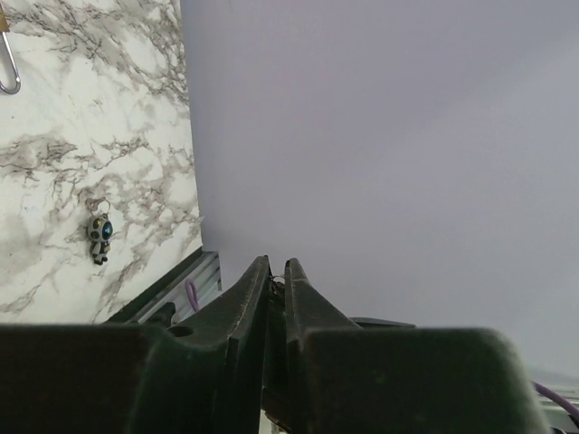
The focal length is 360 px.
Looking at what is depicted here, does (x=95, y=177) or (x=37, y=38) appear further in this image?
(x=95, y=177)

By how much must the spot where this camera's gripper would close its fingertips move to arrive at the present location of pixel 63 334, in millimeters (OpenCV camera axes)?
(-16, -8, -115)

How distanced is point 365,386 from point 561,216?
0.787m

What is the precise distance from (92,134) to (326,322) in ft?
1.367

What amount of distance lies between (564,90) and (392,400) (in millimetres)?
755

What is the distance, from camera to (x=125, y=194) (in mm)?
462

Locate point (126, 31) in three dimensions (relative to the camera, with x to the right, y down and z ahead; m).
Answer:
(-0.216, -0.248, 0.458)

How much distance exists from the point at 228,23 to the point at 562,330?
876 millimetres

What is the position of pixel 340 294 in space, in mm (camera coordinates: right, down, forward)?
(102, 153, 745)

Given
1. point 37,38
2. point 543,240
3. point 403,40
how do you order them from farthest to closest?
1. point 543,240
2. point 403,40
3. point 37,38

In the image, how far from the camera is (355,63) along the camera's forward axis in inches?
24.70

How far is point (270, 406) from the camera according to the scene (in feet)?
0.667

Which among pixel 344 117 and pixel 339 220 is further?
pixel 339 220

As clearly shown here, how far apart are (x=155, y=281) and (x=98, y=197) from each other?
175mm

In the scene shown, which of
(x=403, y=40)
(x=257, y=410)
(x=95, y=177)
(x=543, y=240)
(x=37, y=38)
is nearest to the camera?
(x=257, y=410)

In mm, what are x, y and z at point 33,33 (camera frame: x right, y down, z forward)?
(-239, -174, 325)

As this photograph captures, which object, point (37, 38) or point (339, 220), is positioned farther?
point (339, 220)

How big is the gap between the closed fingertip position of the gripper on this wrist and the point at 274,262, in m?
0.603

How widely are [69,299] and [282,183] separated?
1.391ft

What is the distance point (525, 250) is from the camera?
0.670 metres

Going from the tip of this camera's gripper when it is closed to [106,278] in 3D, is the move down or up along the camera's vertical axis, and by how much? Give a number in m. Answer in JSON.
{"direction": "down", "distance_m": 0.050}

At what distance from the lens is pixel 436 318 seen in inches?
28.79

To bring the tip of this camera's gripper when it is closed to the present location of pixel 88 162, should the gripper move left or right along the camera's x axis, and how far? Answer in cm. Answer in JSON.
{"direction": "left", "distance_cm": 22.2}

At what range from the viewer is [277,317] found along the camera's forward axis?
0.161 m

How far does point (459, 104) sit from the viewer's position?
24.37 inches

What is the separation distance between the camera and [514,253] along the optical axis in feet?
2.212

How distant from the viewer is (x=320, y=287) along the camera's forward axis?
0.747 metres
